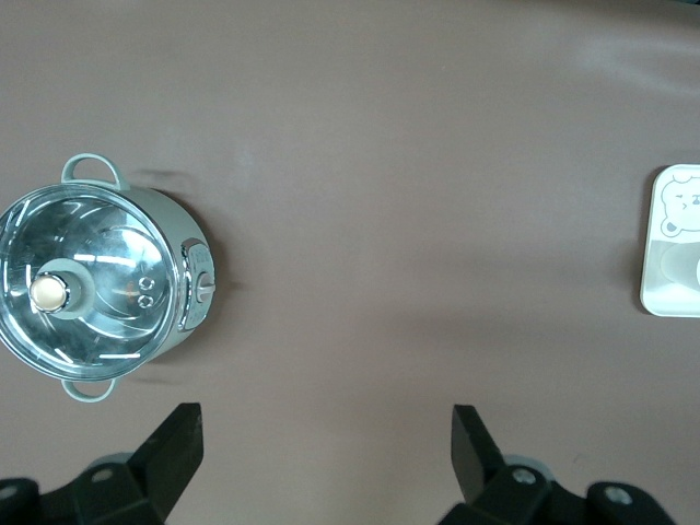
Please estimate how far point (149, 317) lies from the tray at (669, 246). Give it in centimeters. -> Approximately 74.8 cm
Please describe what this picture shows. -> A pale electric pot with a clear lid sits on the left of a plain greyish-beige surface, a white object with a bear drawing is partly in view on the right, and two black gripper fingers show at the bottom.
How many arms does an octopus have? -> Eight arms
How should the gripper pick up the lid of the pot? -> Grip the round knob in the middle of the lid and lift it straight up.
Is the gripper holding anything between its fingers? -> No, the gripper's fingers are open and empty.
